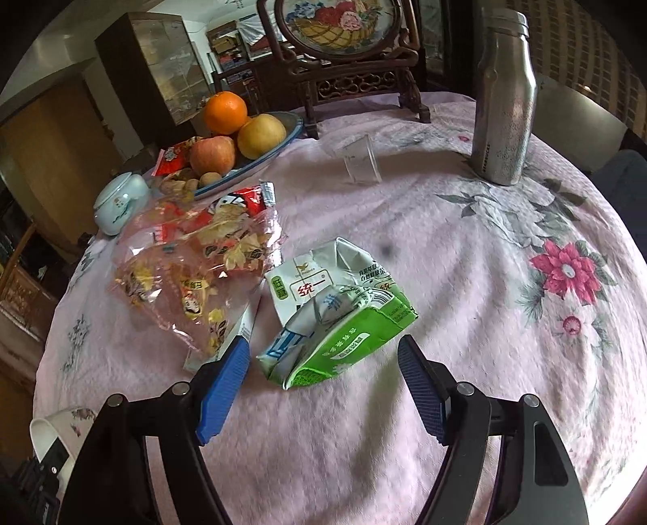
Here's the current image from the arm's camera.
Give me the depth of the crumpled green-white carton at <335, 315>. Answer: That's 11 cm.
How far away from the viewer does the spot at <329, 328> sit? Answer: The spot at <329, 328> sits about 11 cm away.
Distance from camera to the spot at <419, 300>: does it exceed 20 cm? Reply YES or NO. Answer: NO.
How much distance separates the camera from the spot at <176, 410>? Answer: Maybe 6 cm.
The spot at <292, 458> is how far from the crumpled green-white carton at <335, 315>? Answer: Looks like 10 cm.
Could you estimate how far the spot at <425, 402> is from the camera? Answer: 8 cm or so.
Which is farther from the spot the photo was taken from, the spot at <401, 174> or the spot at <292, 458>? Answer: The spot at <401, 174>, by depth.
